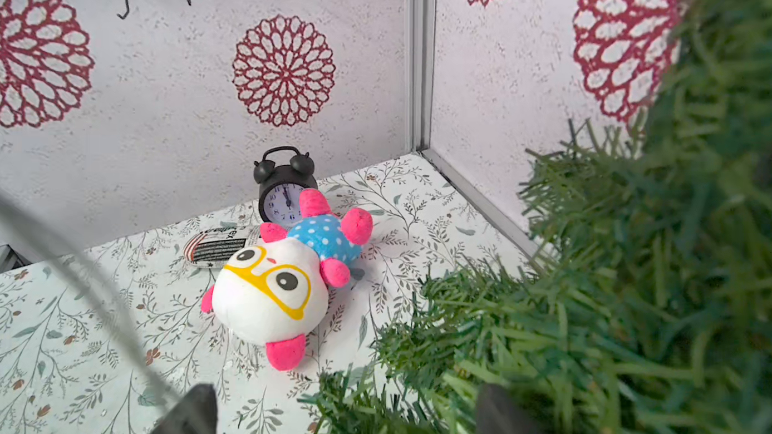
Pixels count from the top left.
Q: After giving the photo a quarter turn to the right, is the gripper above or below the black alarm clock?
A: below
Q: Gripper yanks the plush toy sideways, camera view: which way does it go, left or right?
A: right
